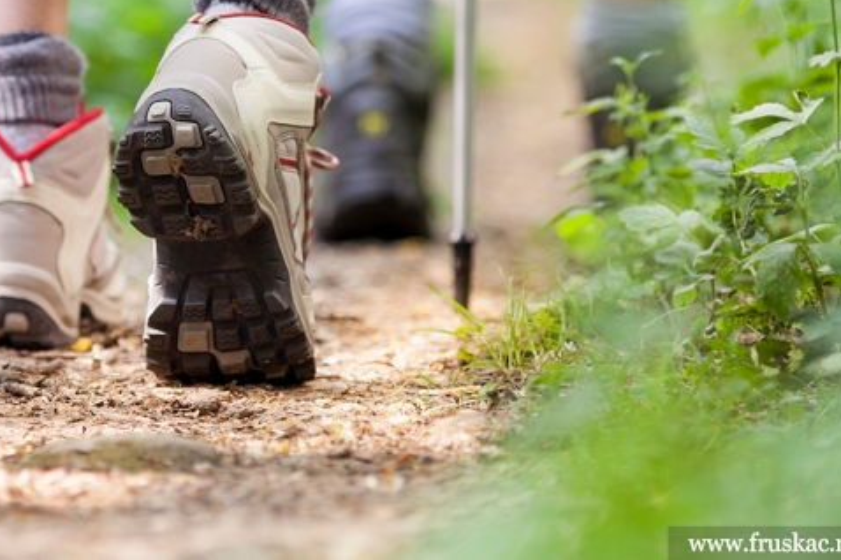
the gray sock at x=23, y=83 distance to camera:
1.55 m
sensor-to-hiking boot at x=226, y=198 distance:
1.32 m
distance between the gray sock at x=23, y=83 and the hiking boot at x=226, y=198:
0.28 m
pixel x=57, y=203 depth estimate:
1.55 m
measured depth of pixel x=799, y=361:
1.30 m
